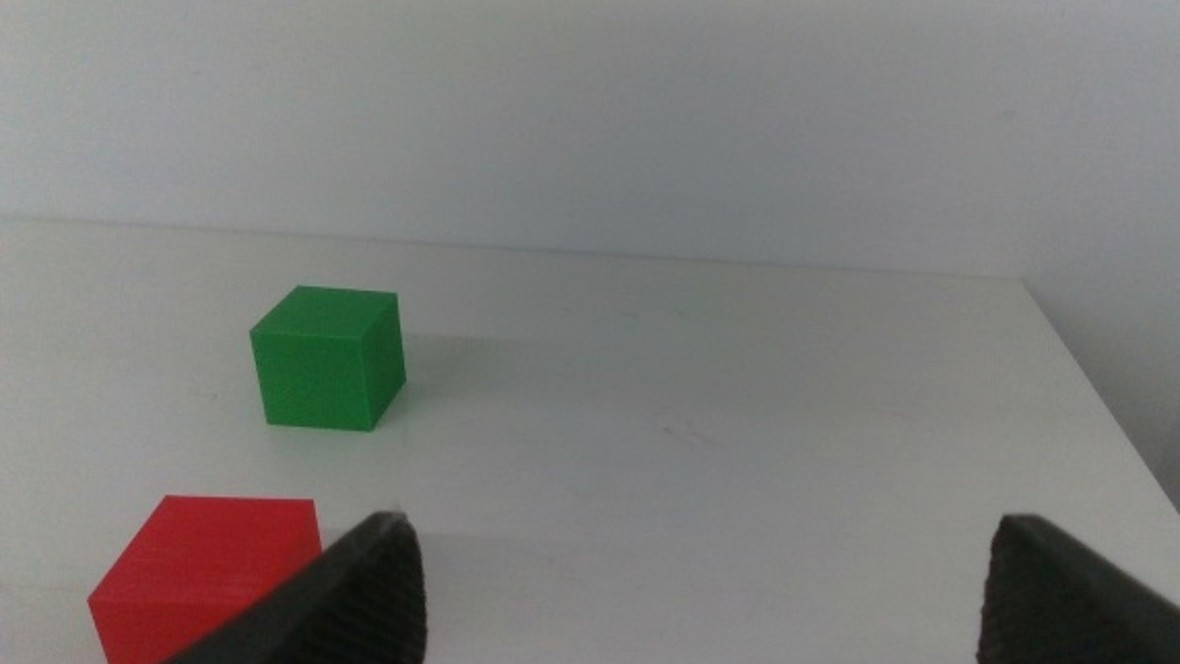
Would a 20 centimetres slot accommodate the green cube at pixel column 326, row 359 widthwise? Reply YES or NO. YES
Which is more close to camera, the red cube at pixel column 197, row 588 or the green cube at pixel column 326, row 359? The red cube is closer to the camera.
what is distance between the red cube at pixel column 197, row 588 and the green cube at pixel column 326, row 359 About 16.8 centimetres, straight-line.
